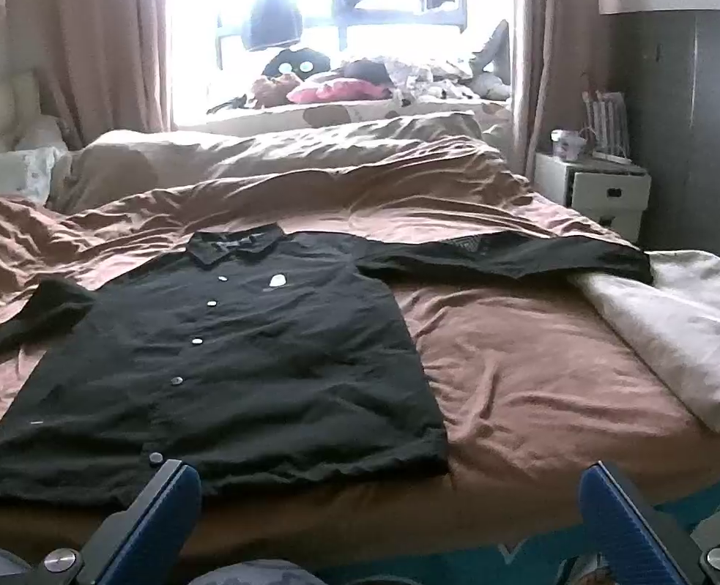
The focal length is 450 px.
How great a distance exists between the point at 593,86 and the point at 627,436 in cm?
188.5

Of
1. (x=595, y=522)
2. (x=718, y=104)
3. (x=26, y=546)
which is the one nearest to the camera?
(x=595, y=522)

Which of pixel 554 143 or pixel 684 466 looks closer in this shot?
pixel 684 466

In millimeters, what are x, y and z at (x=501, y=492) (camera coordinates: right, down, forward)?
(111, 157, 332)

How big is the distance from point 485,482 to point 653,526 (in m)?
0.284

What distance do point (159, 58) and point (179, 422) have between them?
1.649 m

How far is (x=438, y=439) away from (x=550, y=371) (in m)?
0.176

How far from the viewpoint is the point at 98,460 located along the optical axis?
0.326 metres

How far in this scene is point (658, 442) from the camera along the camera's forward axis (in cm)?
35.1

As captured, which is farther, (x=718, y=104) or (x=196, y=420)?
(x=718, y=104)

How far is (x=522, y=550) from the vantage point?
37.3cm

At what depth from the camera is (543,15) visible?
63.13 inches

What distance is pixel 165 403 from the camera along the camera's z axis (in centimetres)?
40.1

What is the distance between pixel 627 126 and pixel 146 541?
2.206 metres

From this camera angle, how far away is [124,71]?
152.3 cm

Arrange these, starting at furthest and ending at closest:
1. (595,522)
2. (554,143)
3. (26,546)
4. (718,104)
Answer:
1. (554,143)
2. (718,104)
3. (26,546)
4. (595,522)

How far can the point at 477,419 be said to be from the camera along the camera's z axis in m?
0.386

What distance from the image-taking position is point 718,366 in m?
0.372

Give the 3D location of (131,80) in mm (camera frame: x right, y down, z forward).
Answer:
(-904, -847, 1550)

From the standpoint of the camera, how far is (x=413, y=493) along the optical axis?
33.3 centimetres

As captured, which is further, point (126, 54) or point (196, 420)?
point (126, 54)

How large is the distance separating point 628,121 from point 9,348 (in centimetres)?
223.6

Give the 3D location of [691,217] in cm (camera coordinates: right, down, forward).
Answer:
(124.9, -31.6, 143.7)
